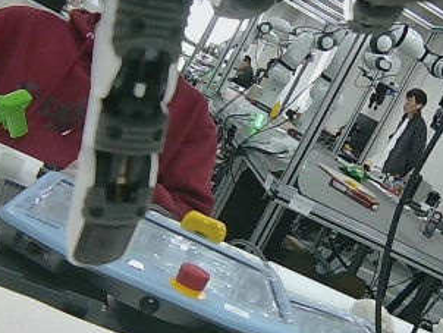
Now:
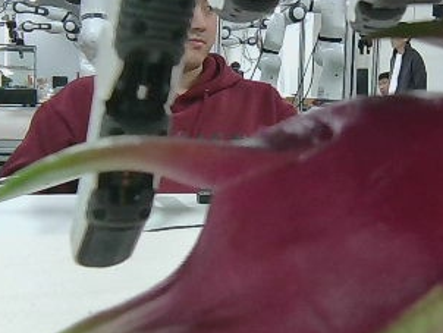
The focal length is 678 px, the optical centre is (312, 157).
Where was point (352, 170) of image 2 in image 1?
out of view
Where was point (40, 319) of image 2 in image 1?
out of view
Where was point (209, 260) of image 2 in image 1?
out of view
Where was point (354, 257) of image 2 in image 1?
out of view
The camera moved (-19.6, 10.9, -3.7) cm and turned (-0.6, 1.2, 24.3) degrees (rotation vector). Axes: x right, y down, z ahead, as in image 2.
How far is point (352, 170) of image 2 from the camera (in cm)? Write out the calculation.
Match in image 1: out of view, so can't triangulate
Estimated depth ≈ 9.5 cm
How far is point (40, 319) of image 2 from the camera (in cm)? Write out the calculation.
Match in image 1: out of view, so can't triangulate
Estimated depth ≈ 28.2 cm
